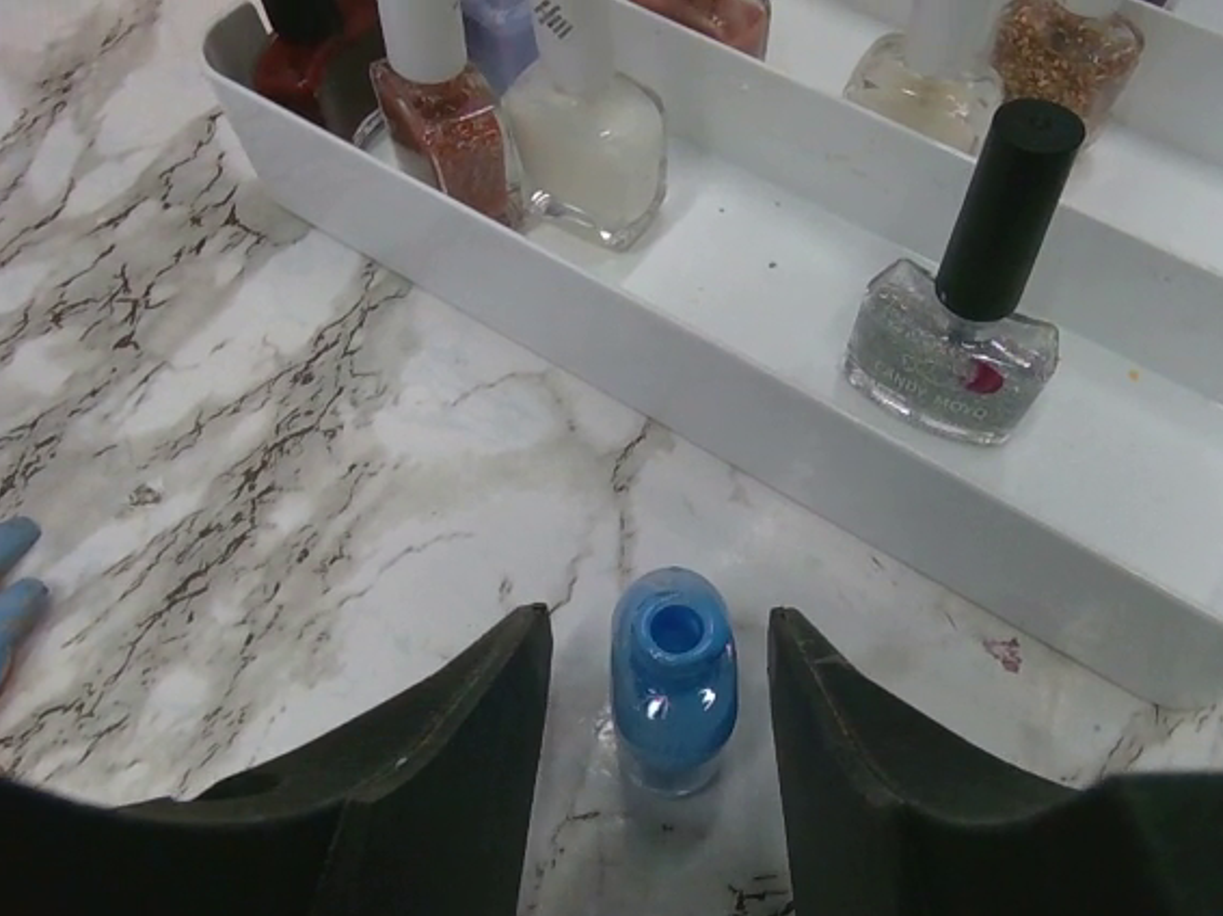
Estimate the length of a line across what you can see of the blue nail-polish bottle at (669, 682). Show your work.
Physical size ≈ 1.9 cm
Edges: (612, 682), (735, 682)
Size in pixels = 735 - 612 = 123 px
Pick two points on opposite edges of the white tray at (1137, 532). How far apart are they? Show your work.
Physical size ≈ 8.7 cm
Edges: (728, 459), (884, 124)
Size in pixels = sqrt((884 - 728)^2 + (459 - 124)^2) = 370 px
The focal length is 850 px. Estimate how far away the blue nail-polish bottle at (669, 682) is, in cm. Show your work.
Depth = focal length * physical size / size in pixels = 850 * 1.9 / 123 = 13.1 cm
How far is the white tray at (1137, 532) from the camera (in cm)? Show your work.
Depth = focal length * physical size / size in pixels = 850 * 8.7 / 370 = 20.0 cm
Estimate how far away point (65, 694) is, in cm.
15.9
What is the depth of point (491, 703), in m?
0.107
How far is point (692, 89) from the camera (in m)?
0.213
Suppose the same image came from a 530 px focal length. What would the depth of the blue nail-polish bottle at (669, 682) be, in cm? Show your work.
Depth = focal length * physical size / size in pixels = 530 * 1.9 / 123 = 8.2 cm
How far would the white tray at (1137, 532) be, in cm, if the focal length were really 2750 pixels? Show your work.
Depth = focal length * physical size / size in pixels = 2750 * 8.7 / 370 = 64.7 cm
